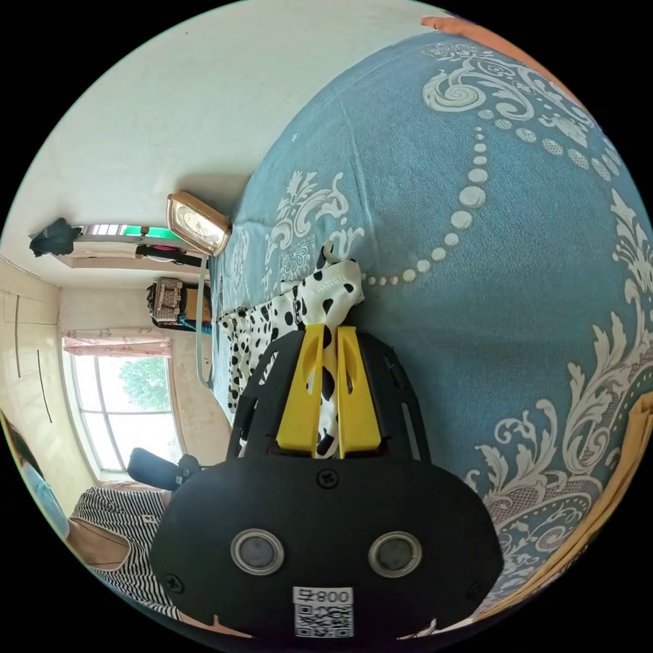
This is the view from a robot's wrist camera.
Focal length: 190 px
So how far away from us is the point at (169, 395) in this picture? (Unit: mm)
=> 2614mm
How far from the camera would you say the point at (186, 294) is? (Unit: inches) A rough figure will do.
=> 84in
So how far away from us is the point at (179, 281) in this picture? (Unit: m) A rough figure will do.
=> 1.98m
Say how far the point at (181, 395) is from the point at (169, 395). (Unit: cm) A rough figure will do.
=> 29cm
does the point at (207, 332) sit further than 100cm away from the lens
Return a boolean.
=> true
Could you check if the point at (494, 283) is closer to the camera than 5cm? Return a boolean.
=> false
